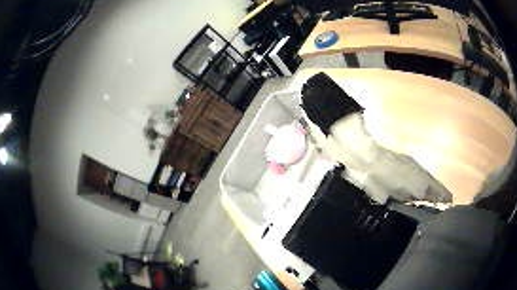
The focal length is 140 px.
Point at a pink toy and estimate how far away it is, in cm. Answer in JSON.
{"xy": [286, 145], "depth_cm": 40.9}
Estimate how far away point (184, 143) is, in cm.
212.8
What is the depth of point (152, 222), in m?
2.47
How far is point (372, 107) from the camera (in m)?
0.36
